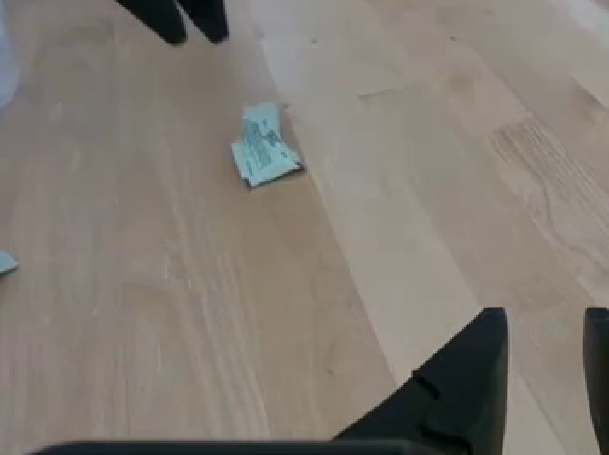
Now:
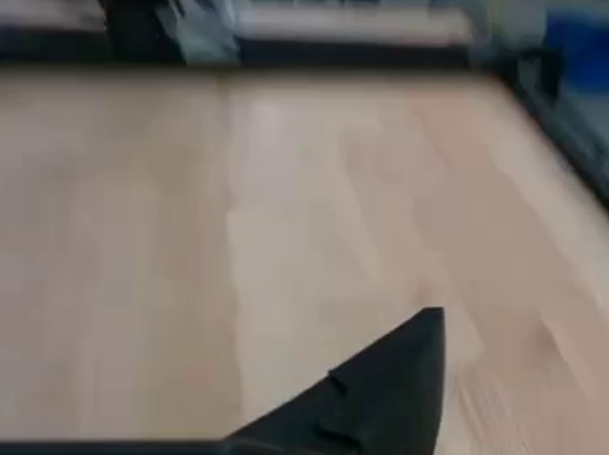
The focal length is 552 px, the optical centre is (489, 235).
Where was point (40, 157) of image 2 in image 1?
[80, 28]
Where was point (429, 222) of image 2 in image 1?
[456, 28]
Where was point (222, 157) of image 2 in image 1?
[246, 6]
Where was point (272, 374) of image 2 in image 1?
[335, 150]
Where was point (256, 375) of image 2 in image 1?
[321, 153]
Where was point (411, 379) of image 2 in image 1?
on the gripper
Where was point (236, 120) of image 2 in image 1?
out of view
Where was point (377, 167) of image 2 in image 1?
out of view
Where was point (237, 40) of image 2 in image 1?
out of view
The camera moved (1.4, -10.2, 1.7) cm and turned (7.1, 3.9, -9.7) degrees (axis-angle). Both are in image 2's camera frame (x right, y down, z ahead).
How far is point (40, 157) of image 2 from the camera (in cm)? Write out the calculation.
In image 1: (80, 28)
Lens distortion: too large to triangulate
Depth ≈ 39.1 cm
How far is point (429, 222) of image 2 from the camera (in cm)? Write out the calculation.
In image 1: (456, 28)
Lens distortion: small
Without the rotation = (456, 28) rotated by (-7.1, -3.9, 9.7) degrees = (449, 96)
Shift in y = 96 − 222 = -126 px
Pixels from centre = 96 − 235 = -139 px
Depth = (focal length × move down − pixels from centre × move ahead) / shift = (552 × (-10.2) − (-139) × 1.7) / (-126) = (-5630.4 − (-236.3)) / (-126) = -5394.1 / (-126) = 42.8 cm
